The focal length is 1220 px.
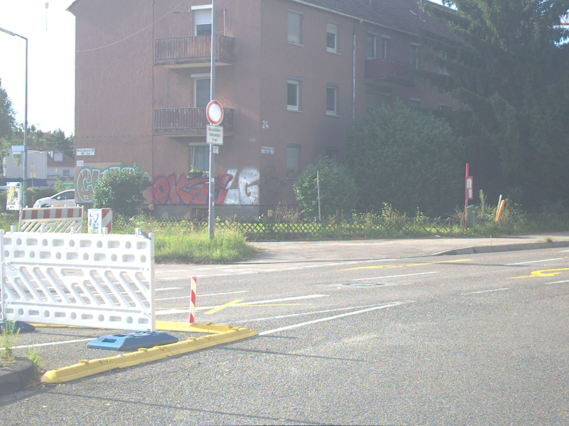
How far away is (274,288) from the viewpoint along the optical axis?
19862mm

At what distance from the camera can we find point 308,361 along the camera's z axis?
1100 cm

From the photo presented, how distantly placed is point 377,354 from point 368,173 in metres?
38.3

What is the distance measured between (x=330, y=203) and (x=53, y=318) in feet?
110

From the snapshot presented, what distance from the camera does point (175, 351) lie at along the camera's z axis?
35.9 ft

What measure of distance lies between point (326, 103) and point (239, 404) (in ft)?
144

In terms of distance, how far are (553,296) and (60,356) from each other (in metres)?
9.60

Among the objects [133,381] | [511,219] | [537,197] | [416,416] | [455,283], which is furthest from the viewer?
[537,197]

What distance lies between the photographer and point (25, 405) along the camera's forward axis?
852 cm

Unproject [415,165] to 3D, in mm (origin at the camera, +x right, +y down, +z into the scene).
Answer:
(5279, -1889, 49030)

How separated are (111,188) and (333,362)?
3548cm

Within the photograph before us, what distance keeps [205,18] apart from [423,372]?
1602 inches

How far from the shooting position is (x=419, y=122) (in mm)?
50180

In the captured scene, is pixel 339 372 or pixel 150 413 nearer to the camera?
pixel 150 413

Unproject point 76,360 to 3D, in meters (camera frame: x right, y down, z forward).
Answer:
(-1.85, 1.31, 10.87)

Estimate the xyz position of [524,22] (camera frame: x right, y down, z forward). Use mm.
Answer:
(10518, -8329, 53284)

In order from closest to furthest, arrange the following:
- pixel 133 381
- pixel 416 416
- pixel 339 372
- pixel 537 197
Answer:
pixel 416 416, pixel 133 381, pixel 339 372, pixel 537 197

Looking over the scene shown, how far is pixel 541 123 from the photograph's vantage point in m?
51.7

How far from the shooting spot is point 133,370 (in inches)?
399

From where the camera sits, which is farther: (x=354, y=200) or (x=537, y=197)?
(x=537, y=197)

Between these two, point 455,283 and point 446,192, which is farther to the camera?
point 446,192

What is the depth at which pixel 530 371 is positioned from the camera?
425 inches

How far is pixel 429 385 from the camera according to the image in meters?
9.71
